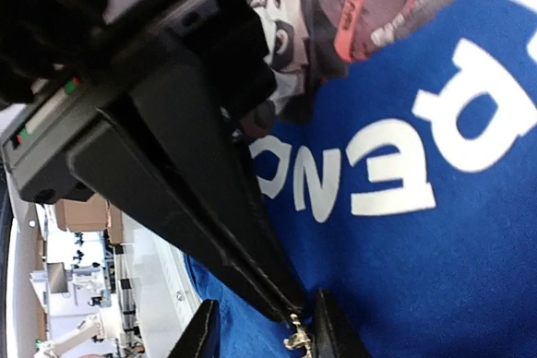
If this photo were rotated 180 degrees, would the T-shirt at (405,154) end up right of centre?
no

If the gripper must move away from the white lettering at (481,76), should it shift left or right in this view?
left

